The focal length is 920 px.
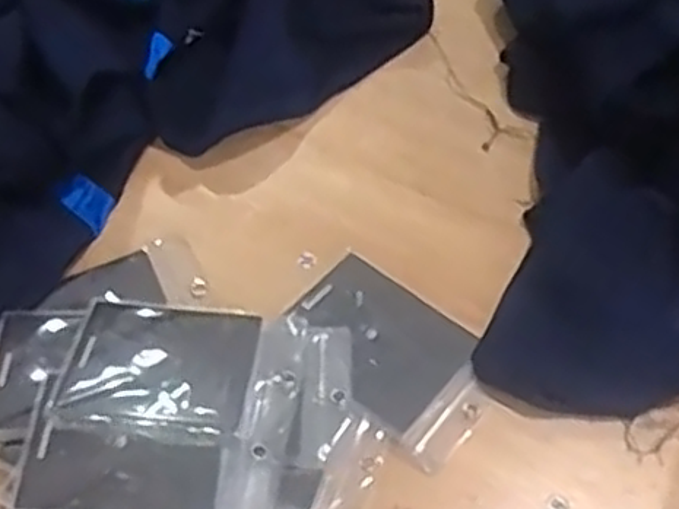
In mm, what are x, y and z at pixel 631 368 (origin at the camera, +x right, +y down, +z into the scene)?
(162, 63, 515)

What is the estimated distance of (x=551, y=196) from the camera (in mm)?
582

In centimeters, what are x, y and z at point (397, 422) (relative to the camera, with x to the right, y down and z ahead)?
(3.2, 9.2, 50.5)

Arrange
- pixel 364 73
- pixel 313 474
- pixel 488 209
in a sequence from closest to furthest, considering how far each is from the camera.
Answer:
pixel 313 474 < pixel 488 209 < pixel 364 73

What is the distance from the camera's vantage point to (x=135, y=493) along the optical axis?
461 mm

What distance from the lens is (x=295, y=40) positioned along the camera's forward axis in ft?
2.077

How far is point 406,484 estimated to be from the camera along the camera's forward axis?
0.493m

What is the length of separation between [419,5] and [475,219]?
0.175 m

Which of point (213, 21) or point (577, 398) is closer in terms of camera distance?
point (577, 398)

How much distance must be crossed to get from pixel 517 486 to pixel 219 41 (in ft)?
1.111

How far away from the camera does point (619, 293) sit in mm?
523

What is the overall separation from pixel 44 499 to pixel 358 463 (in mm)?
161

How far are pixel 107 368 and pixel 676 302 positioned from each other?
31.7 cm

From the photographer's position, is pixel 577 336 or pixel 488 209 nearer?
pixel 577 336

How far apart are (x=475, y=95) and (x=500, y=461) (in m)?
0.258

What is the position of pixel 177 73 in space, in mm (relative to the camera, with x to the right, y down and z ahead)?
(-106, -119, 602)

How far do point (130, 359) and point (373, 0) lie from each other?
0.308 m

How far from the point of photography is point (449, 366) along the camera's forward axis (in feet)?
1.724

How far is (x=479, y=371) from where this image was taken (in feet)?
1.721

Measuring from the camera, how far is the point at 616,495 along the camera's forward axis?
49.2cm

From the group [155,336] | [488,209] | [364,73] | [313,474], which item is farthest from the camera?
[364,73]

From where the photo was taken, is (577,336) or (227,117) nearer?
(577,336)

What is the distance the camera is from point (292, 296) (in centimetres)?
54.7
